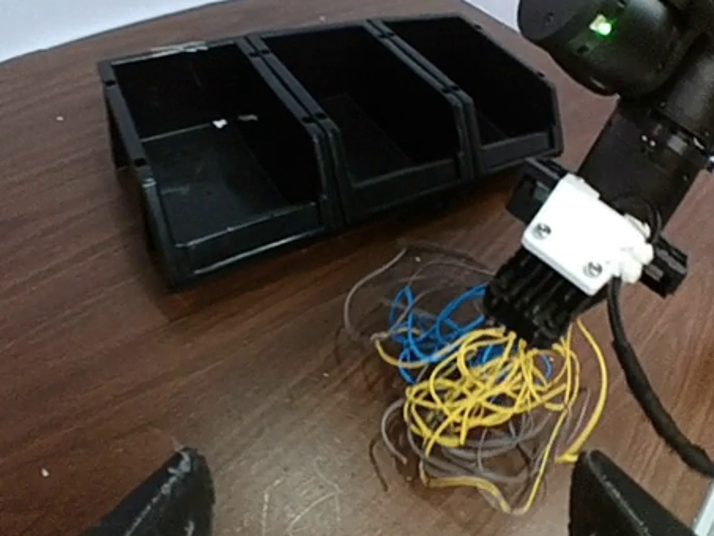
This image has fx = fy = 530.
<question>How far is the black bin at x=230, y=160 from the end of the gripper fingers? Use centimetres. A rough figure will do. Format: JSON</question>
<answer>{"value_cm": 35}</answer>
